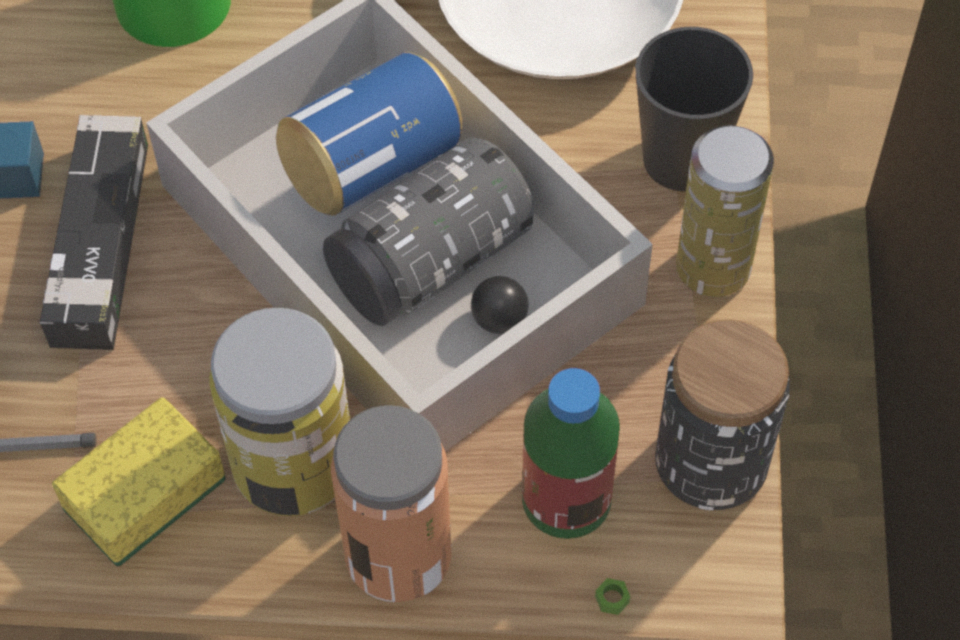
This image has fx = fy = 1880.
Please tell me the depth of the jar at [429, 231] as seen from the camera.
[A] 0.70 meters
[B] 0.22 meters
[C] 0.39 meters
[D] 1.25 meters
D

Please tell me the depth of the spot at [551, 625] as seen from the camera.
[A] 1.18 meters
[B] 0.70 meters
A

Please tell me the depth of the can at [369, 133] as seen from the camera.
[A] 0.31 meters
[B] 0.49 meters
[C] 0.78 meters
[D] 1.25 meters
D

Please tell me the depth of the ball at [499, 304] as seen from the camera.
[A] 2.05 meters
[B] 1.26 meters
B

